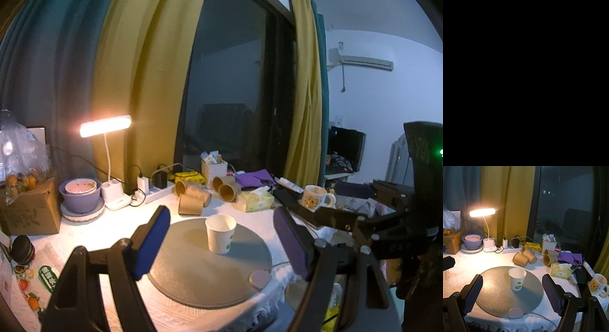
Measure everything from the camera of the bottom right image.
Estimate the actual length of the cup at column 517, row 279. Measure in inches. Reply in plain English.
Roughly 3.9 inches.
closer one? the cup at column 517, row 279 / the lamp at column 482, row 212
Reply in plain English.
The cup is closest.
